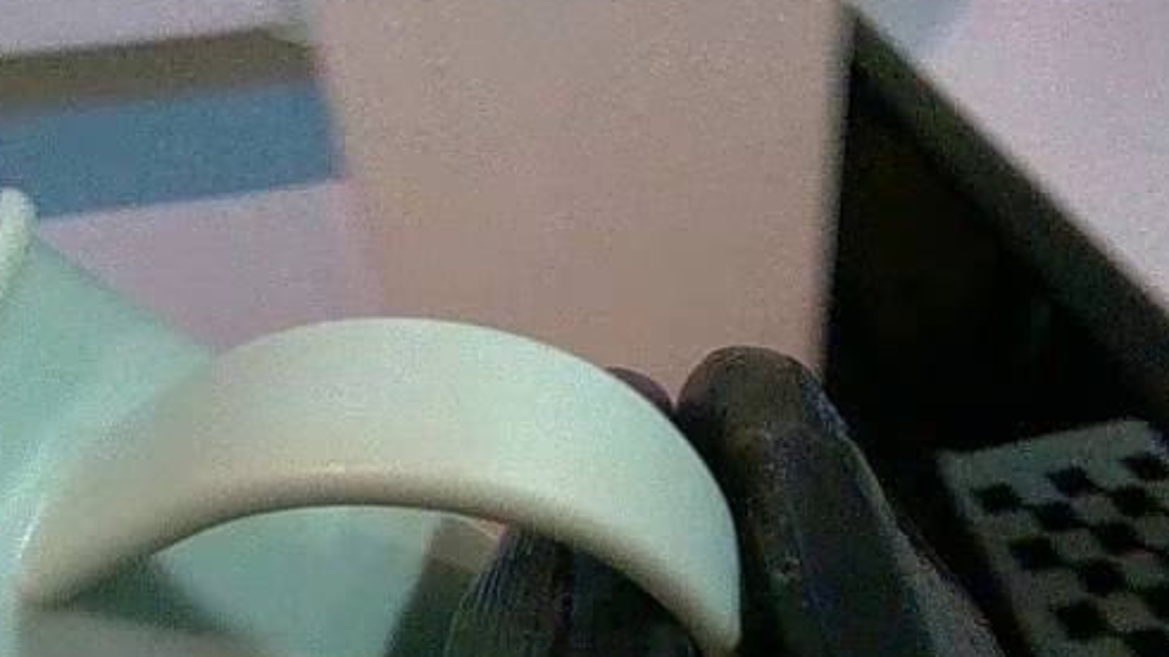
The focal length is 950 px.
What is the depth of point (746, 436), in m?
0.073
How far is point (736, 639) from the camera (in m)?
0.064
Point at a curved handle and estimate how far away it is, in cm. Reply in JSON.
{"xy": [386, 410], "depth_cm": 6.2}
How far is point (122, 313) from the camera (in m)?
0.091
